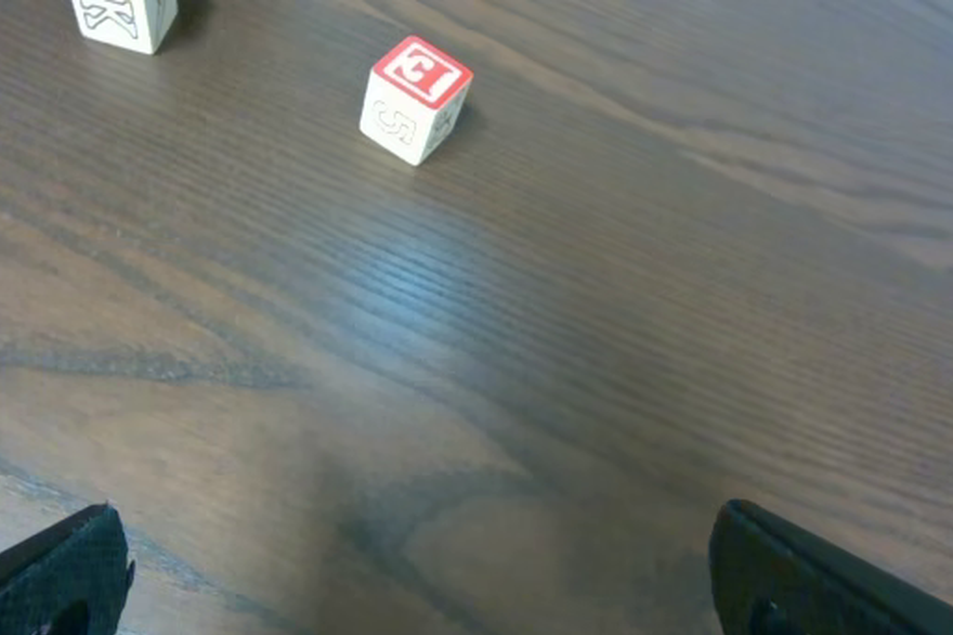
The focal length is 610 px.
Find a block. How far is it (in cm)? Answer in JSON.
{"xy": [420, 80], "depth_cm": 22.1}
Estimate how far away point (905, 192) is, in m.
0.306
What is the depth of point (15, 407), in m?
0.171
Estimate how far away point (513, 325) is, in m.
0.220
